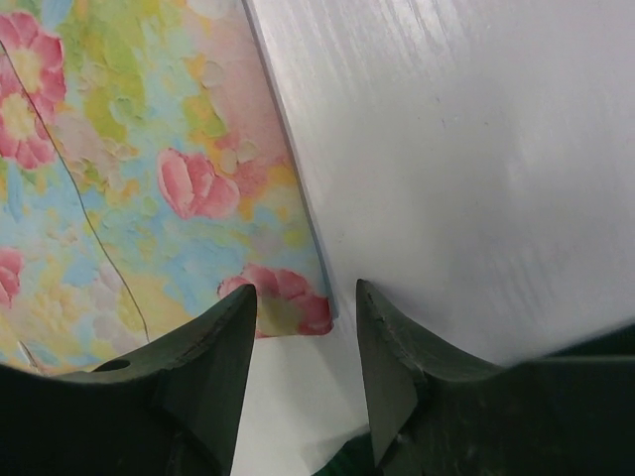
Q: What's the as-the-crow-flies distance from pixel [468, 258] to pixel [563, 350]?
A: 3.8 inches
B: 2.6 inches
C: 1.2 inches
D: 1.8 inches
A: D
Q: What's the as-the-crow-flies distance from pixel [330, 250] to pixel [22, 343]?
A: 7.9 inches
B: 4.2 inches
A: A
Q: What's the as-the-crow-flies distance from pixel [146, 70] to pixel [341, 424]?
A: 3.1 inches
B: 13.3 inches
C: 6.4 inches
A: C
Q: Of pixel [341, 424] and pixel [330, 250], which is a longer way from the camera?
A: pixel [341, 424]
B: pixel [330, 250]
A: A
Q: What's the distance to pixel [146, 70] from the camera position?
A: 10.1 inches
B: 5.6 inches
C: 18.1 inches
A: B
